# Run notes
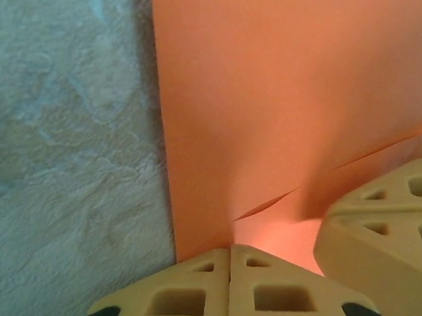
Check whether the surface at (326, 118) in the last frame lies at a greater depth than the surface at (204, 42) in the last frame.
yes

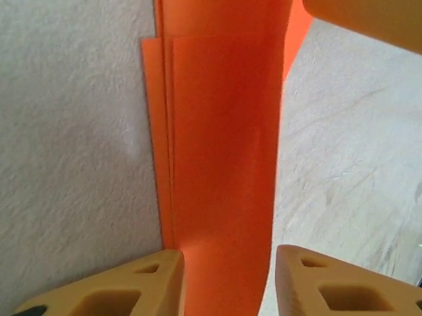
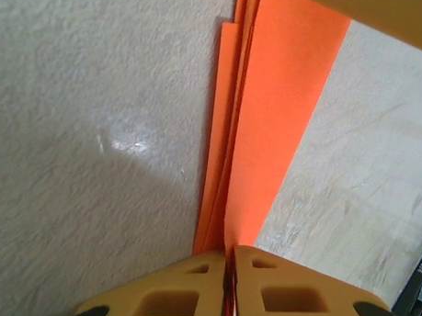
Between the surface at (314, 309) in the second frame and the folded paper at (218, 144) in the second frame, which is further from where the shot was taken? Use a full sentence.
Comparing the surface at (314, 309) in the second frame and the folded paper at (218, 144) in the second frame, the more distant object is the folded paper at (218, 144) in the second frame.

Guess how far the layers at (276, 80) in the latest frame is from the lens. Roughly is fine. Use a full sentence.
Measured from the camera, the layers at (276, 80) in the latest frame is 8 cm away.

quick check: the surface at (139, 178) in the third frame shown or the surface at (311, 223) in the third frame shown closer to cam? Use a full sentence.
Out of the surface at (139, 178) in the third frame shown and the surface at (311, 223) in the third frame shown, closest to the camera is the surface at (139, 178) in the third frame shown.

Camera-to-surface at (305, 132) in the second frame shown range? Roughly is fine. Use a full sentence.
The surface at (305, 132) in the second frame shown sits 13 cm from the camera.

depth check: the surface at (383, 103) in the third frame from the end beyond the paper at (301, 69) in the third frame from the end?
yes

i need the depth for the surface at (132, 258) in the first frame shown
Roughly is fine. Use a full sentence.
Measured from the camera, the surface at (132, 258) in the first frame shown is 8 cm away.

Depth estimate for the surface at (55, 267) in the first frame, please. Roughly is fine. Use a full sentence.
The distance between the lens and the surface at (55, 267) in the first frame is 7 cm.

